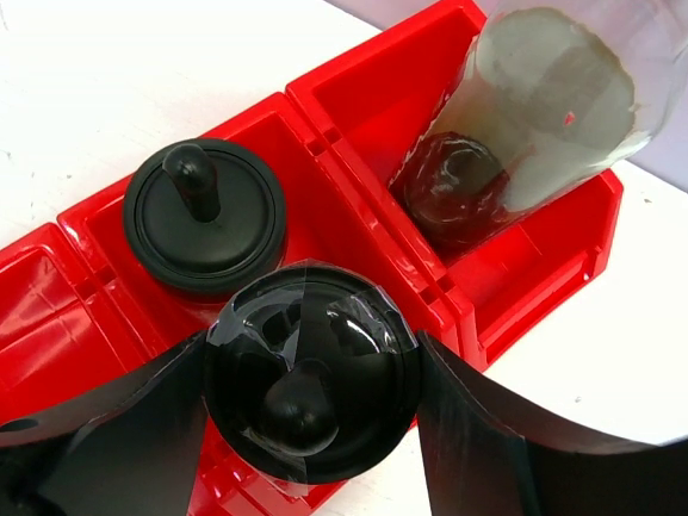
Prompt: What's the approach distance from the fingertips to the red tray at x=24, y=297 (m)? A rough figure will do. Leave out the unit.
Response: 0.05

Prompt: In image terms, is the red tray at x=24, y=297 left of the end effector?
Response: Yep

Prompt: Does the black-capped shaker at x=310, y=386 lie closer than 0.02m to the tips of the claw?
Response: Nope

